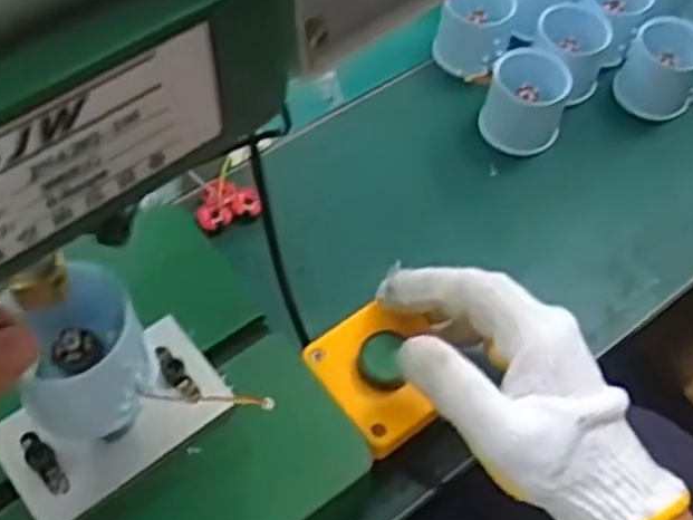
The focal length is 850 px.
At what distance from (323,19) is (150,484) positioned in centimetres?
26.8

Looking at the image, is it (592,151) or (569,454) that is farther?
(592,151)

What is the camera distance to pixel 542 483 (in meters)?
0.40

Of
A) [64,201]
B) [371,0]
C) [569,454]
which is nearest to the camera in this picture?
[64,201]

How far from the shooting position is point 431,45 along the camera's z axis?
2.117 feet

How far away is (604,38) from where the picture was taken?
0.61m

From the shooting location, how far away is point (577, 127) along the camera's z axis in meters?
0.61

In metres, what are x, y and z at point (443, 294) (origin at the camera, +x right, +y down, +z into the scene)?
(0.047, 0.017, 0.414)

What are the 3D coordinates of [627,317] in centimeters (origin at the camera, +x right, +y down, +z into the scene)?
(17.6, 3.6, 52.6)

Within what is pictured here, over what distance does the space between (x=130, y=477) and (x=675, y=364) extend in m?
0.61

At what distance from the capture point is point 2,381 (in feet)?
0.97

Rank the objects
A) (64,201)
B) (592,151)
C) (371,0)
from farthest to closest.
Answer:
1. (592,151)
2. (371,0)
3. (64,201)

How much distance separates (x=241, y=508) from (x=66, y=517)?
3.05 inches

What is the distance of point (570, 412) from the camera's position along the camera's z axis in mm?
389

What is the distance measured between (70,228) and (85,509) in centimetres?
24.7

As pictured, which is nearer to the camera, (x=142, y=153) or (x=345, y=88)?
(x=142, y=153)

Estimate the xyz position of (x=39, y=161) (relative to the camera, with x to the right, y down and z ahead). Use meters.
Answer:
(-0.056, -0.018, 0.159)

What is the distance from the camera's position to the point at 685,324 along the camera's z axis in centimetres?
83.4

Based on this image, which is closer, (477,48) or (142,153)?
(142,153)

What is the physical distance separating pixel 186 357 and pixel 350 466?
0.10m

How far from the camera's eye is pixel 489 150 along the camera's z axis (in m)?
0.60

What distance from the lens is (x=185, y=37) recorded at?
0.16 m

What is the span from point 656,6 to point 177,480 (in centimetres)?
47.9
